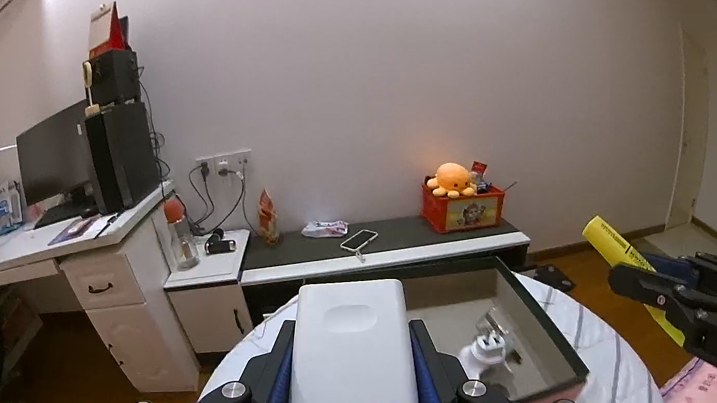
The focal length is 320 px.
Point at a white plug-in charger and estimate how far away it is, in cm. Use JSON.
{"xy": [353, 370], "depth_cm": 8.9}
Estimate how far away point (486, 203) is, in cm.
126.2
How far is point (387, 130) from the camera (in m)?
1.28
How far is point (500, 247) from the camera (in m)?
1.18
